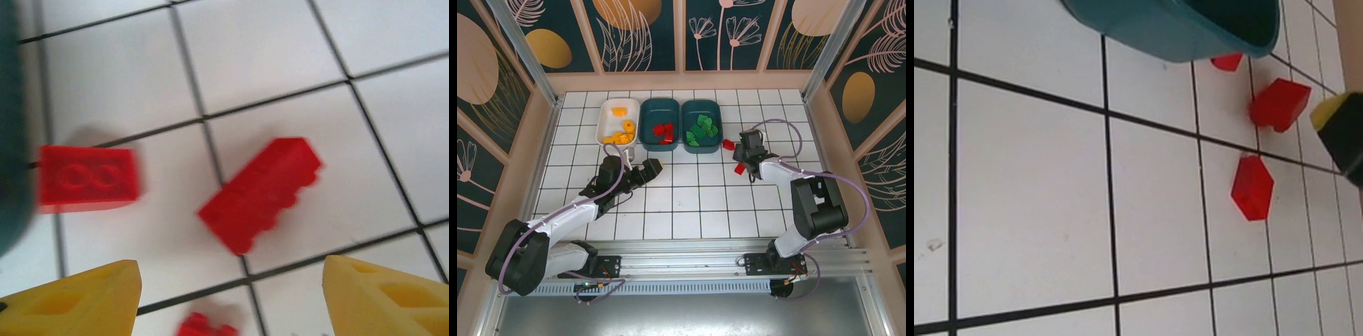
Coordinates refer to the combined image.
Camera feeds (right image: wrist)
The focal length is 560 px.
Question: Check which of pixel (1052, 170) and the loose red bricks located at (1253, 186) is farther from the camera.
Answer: The loose red bricks located at (1253, 186).

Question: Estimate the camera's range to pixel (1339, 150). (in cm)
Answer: 35.6 cm.

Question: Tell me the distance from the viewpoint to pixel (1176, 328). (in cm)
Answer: 33.0 cm.

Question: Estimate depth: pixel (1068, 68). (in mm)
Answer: 283 mm.

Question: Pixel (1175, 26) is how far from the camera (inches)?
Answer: 10.8 in.

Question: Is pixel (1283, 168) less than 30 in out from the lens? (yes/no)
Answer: Yes.

